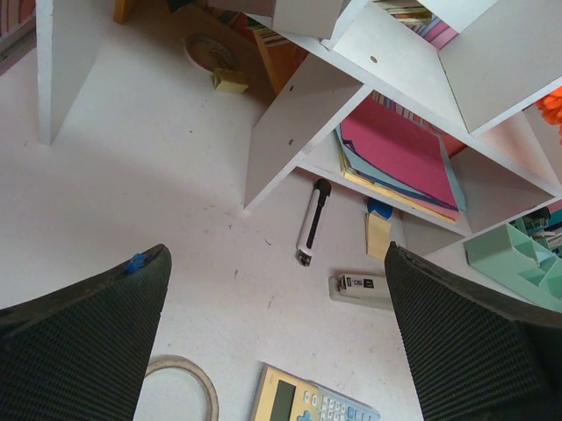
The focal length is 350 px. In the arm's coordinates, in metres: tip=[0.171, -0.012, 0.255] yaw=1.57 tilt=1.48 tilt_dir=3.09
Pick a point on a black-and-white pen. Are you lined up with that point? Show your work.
Black-and-white pen: pixel (313, 220)
Where the gripper would land if it went straight down: (146, 352)
Offset right in the picture ~ 0.197 m
Offset up in the picture ~ 0.203 m
Picture right, in the arm's axes = (cos(yaw), sin(yaw)) = (cos(1.57), sin(1.57)) = (0.001, 1.000)
Picture up, in the arm's axes = (-sin(yaw), cos(yaw)) = (-1.000, 0.001)
Move = offset right * picture right + offset up * picture up = 0.197 * (0.001, 1.000) + 0.203 * (-1.000, 0.001) = (-0.203, 0.197) m
Goal = tip + move = (0.171, -0.012) + (-0.203, 0.197) = (-0.032, 0.185) m
Length of the move = sqrt((-0.203)**2 + 0.197**2) = 0.283 m
Lined up (within 0.02 m)? 0.283 >= 0.02, so no
